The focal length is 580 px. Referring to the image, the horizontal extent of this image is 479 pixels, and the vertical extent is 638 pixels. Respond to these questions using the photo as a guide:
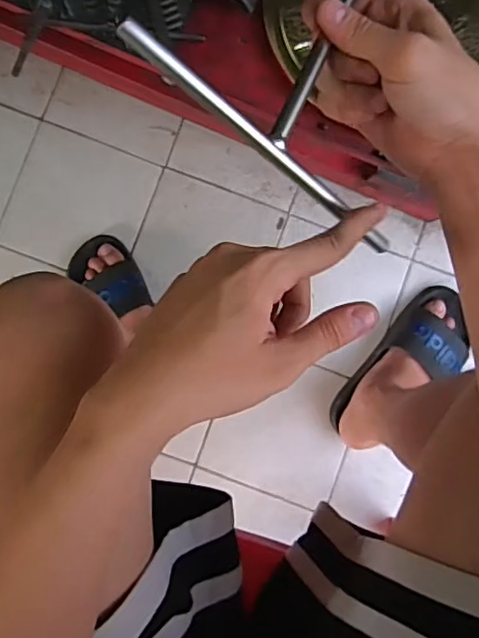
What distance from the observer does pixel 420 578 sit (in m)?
0.387

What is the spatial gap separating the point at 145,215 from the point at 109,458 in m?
0.638

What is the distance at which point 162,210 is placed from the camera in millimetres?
861

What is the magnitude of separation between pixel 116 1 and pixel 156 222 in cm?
37.9

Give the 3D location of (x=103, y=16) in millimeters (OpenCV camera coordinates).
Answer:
(-126, -280, 510)

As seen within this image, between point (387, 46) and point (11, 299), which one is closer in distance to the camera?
point (387, 46)

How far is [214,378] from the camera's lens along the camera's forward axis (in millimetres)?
277

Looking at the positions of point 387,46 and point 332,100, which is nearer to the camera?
point 387,46

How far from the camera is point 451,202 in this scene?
13.05 inches

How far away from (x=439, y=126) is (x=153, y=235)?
597mm

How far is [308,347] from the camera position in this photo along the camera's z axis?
294 millimetres

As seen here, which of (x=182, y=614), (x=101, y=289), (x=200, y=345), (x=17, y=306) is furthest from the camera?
(x=101, y=289)

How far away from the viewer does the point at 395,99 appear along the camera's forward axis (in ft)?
1.039

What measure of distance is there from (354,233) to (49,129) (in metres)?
0.677

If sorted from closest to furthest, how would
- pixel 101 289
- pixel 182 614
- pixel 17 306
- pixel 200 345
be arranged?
pixel 200 345
pixel 17 306
pixel 182 614
pixel 101 289

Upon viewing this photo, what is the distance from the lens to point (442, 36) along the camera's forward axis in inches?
12.11

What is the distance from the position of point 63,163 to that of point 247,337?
0.675 m

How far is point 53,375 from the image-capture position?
32.4cm

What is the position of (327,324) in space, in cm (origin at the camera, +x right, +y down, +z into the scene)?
(4.3, 0.2, 29.9)

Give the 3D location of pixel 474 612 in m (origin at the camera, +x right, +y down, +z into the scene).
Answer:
(0.133, 0.166, 0.360)

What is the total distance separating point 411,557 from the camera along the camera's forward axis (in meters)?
0.397

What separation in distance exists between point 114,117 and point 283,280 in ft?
2.137

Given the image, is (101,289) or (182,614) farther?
(101,289)
